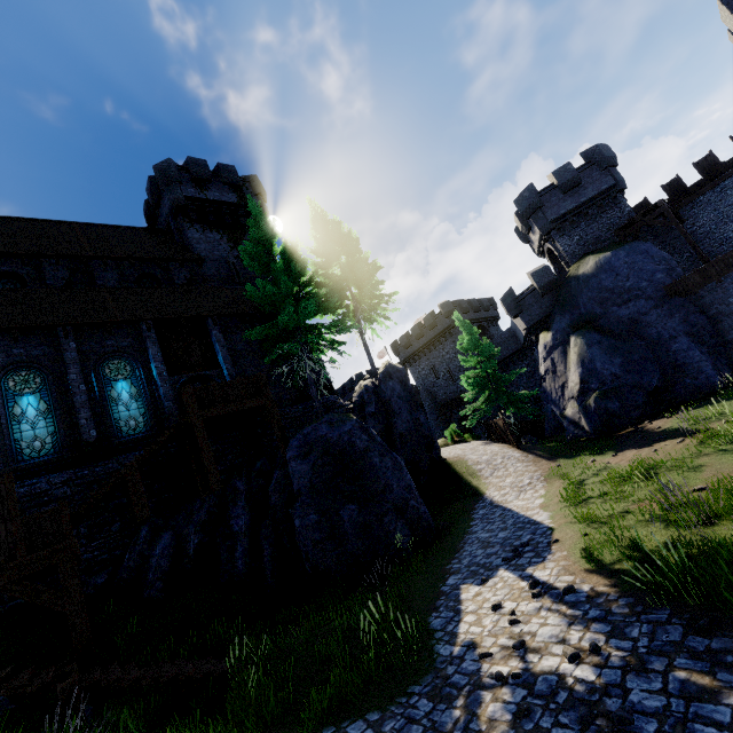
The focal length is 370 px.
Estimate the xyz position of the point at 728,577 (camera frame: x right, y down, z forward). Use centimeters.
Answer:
(542, 316, 548)

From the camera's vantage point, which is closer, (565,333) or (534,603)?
(534,603)

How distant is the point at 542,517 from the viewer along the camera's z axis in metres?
12.0

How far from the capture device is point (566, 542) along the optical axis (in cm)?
934

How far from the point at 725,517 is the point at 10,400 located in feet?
69.6

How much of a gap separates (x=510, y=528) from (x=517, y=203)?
2491 cm

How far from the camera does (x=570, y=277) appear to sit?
25594 millimetres

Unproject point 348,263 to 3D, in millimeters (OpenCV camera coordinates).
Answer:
(-1113, -6428, 22984)

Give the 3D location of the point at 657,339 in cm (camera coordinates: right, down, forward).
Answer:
(1591, -147, 2000)

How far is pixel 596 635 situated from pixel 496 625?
196cm

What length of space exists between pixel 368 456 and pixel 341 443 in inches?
47.5

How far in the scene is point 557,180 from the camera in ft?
87.3

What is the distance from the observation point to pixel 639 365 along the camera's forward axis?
19781mm

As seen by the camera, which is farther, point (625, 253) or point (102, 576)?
point (625, 253)

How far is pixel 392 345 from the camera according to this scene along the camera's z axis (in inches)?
2020

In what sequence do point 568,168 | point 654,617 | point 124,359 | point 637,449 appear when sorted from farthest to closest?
point 568,168 → point 124,359 → point 637,449 → point 654,617

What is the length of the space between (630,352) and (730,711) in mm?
20386

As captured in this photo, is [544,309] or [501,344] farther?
[501,344]

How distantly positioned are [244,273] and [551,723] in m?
26.4

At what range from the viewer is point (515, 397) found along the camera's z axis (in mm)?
28375

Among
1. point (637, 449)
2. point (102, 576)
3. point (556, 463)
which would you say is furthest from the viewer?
point (556, 463)

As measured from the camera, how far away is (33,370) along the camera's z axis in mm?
14336

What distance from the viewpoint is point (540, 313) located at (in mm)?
27922
